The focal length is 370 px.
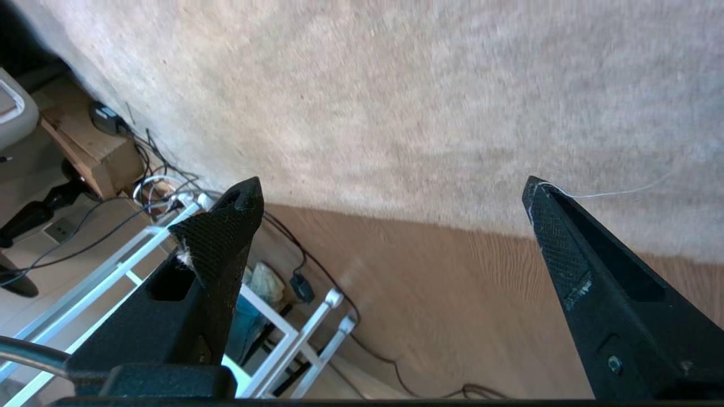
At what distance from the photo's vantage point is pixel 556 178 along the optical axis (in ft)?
1.045

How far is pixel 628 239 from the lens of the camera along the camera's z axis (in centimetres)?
32.0
